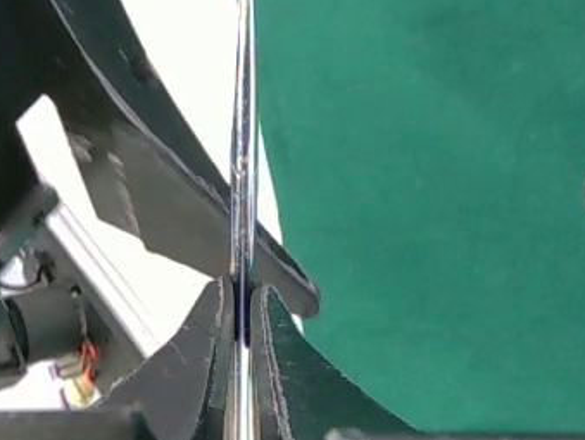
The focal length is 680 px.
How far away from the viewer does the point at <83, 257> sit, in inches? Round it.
23 inches or so.
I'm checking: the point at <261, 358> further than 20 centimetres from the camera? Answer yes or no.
No
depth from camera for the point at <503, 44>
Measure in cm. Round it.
The depth is 30 centimetres.
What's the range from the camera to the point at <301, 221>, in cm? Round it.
Roughly 40 centimetres.
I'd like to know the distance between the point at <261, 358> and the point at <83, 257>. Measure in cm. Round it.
roughly 53 centimetres
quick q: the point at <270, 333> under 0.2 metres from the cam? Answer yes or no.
Yes
